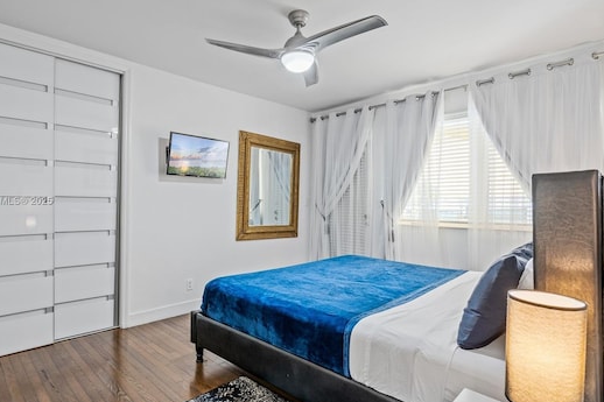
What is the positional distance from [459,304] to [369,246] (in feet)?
7.89

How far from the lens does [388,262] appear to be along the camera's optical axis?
12.0ft

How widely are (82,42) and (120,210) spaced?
157 cm

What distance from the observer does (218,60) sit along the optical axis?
3.44 metres

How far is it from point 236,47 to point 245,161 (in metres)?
2.18

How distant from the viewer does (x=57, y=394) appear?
2193 mm

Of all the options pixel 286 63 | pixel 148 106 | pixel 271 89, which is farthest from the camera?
pixel 271 89

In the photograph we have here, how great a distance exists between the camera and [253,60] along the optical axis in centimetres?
343

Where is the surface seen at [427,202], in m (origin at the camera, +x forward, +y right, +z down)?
(4.12, 1.39, 0.01)

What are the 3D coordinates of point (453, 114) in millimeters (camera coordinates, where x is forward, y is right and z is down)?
(4061, 1643, -948)

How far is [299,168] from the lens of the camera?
5269mm

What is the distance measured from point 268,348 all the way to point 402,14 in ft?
8.25

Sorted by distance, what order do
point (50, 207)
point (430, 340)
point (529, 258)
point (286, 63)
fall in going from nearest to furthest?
point (430, 340) < point (529, 258) < point (286, 63) < point (50, 207)

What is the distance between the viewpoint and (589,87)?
10.6 ft

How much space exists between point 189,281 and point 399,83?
10.8 feet

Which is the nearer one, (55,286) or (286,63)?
(286,63)

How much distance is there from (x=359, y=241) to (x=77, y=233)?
3.28m

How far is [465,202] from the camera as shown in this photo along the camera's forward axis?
3.93m

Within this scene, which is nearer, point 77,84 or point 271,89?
point 77,84

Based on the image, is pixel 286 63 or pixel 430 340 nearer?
pixel 430 340

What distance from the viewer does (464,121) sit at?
3993mm

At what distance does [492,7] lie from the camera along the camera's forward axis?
2.61m

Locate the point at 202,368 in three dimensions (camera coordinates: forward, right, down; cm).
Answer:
(264, -76, 126)
